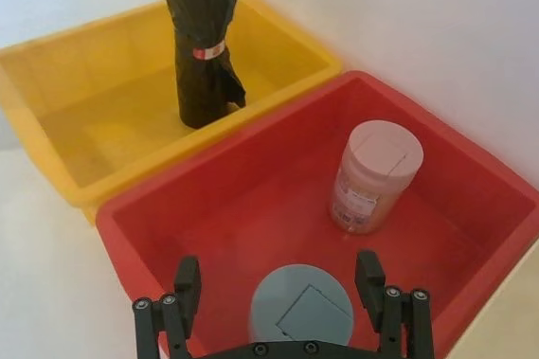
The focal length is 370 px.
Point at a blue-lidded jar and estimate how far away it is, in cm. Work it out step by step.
Pixel: (301, 310)
Opposite edges: (252, 302), (351, 305)
Size in the image = √((351 − 252)² + (305 − 302)²) = 99 px
True size ≈ 4.7 cm
Distance = focal length × true size / size in the image = 370 × 4.7 / 99 = 17.6 cm
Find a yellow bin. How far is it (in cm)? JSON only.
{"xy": [44, 146], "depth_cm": 24.4}
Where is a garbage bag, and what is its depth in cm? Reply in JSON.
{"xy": [204, 51], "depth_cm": 27.5}
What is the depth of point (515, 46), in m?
0.238
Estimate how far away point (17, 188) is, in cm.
30.3
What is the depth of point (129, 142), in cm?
33.5
